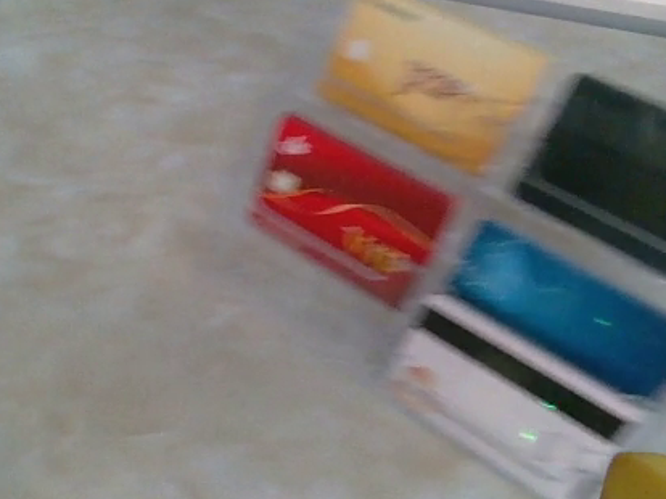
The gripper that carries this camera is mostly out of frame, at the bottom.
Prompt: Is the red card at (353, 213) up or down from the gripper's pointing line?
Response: Shift down.

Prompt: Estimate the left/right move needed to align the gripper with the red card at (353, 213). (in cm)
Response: Best guess: 3 centimetres right.

